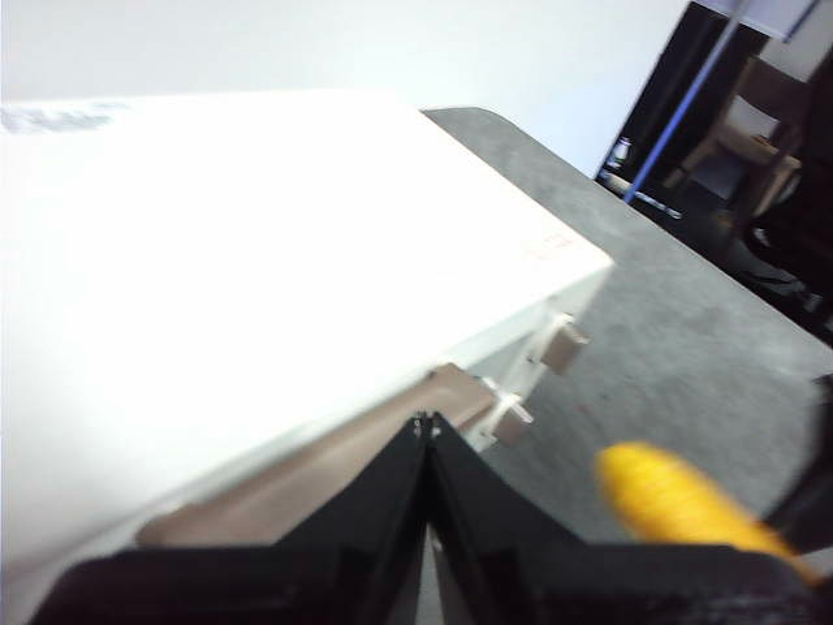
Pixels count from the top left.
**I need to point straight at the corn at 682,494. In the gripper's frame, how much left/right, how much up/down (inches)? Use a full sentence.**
The gripper should go 3.9 inches to the right and 3.0 inches down.

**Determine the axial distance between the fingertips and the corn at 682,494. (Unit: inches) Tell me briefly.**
3.4 inches ahead.

